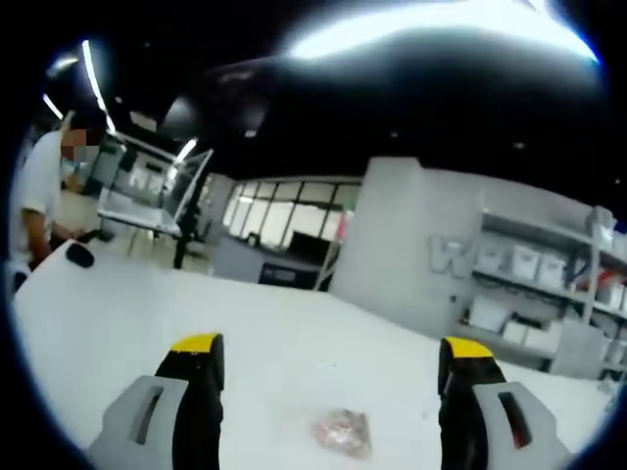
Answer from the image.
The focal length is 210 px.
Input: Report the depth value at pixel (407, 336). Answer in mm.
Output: Its depth is about 712 millimeters.
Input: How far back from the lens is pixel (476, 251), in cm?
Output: Looks like 153.2 centimeters.
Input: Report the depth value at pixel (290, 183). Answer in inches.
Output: Approximately 189.5 inches.
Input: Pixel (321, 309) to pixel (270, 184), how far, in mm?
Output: approx 5024 millimeters
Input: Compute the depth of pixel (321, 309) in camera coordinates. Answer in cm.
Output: Looks like 76.9 centimeters.
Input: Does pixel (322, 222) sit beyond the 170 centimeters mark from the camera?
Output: Yep.
